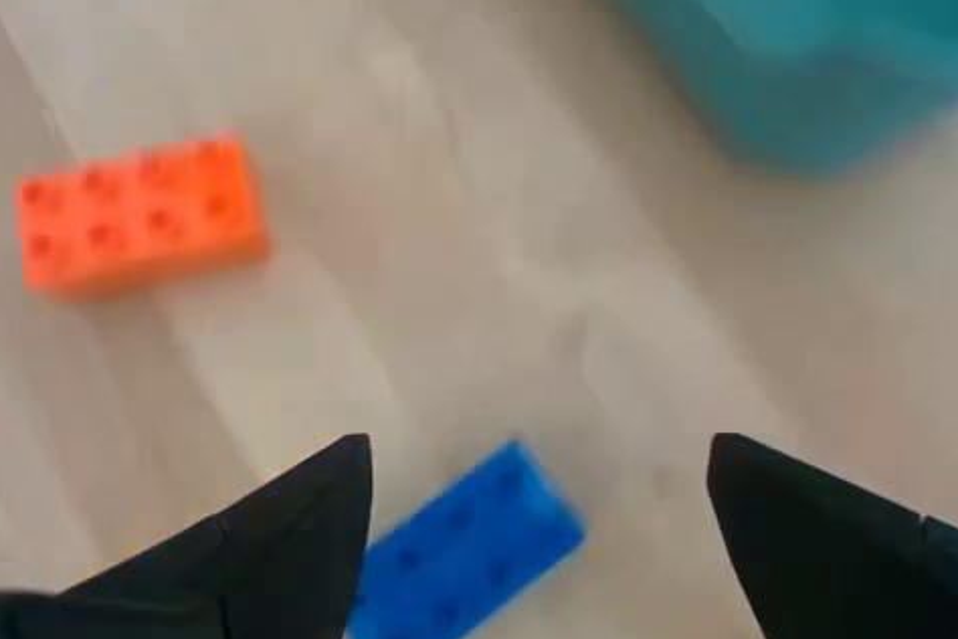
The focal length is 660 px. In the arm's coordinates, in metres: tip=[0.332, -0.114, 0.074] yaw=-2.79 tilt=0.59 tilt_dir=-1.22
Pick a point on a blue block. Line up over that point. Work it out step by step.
Blue block: at (459, 563)
Going straight down, the gripper lands at: (519, 471)
Gap right in the picture ≈ -0.016 m
Gap up in the picture ≈ -0.022 m
Picture right, in the arm's axes = (cos(yaw), sin(yaw)) = (cos(-2.79), sin(-2.79)) = (-0.939, -0.344)
Picture up, in the arm's axes = (-sin(yaw), cos(yaw)) = (0.344, -0.939)
Move = gap right · picture right + gap up · picture up = -0.016 · (-0.939, -0.344) + (-0.022) · (0.344, -0.939) = (0.007, 0.026) m
Target = tip + move = (0.332, -0.114) + (0.007, 0.026) = (0.339, -0.088) m
Distance to move = √(0.007² + 0.026²) = 0.027 m
Lined up before moving (within 0.02 m)? 0.027 ≥ 0.02, so no
